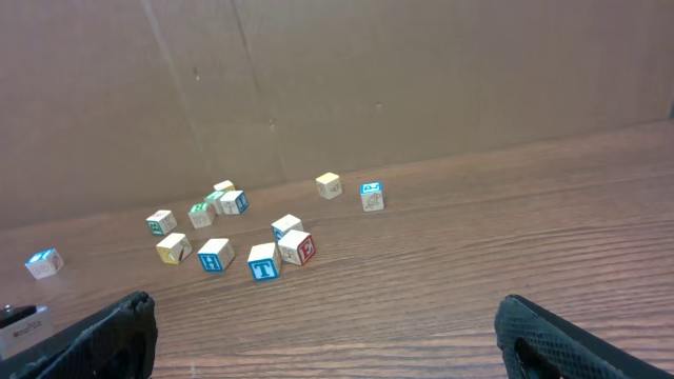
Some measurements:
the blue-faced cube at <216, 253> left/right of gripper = left
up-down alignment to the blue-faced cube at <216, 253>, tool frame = down 0.180 m
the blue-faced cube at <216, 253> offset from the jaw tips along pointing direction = 0.281 m
